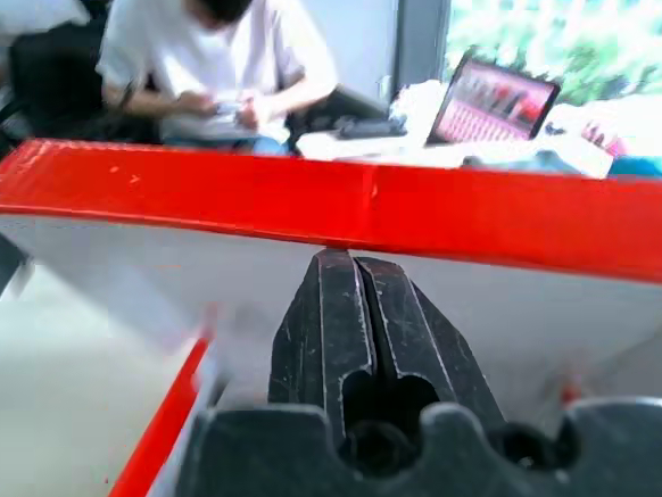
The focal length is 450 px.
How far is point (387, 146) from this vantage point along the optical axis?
3.485ft

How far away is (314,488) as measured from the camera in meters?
0.050

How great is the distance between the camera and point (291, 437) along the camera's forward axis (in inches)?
2.18

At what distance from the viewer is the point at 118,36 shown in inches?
43.59

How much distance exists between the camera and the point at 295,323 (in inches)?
3.00

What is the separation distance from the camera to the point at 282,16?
1.160m

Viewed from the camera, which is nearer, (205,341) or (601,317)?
(601,317)

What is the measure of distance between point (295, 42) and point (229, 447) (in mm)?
1287

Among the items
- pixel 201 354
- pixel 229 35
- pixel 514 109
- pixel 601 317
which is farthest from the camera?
pixel 229 35

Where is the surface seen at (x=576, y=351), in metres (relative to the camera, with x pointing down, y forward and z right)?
(0.048, 0.209, 0.113)

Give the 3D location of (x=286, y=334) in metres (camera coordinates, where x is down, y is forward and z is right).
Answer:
(0.015, 0.079, -0.008)

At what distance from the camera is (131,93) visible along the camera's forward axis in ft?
3.862

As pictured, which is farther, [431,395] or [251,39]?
[251,39]

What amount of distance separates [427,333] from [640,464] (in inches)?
1.18

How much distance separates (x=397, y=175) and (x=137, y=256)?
0.332 ft

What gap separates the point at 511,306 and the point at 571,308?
22 mm

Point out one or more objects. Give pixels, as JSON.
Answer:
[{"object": "raised lid", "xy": [303, 203]}, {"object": "person", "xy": [224, 58]}]

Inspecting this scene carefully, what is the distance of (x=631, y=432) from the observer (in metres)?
0.059
